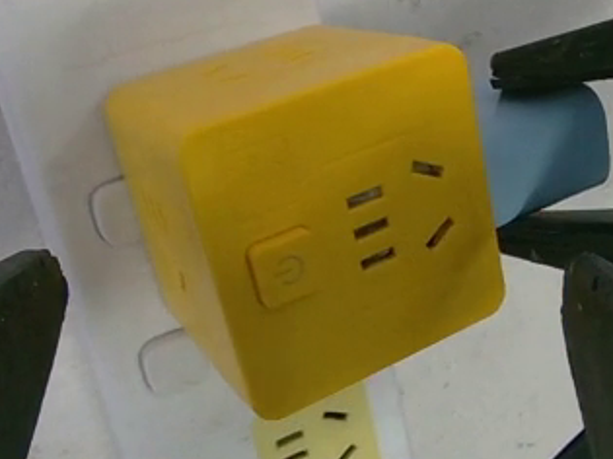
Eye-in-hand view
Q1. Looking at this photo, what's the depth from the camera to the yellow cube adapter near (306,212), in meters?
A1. 0.152 m.

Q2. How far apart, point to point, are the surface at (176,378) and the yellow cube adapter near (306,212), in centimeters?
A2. About 8.1 cm, straight-line.

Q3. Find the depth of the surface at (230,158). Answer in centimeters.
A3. It's roughly 14.5 cm from the lens.

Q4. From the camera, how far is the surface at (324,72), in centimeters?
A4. 15.7 cm from the camera.

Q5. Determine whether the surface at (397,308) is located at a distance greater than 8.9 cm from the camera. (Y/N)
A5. Y

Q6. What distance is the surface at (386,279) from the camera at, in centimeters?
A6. Approximately 16.2 cm.

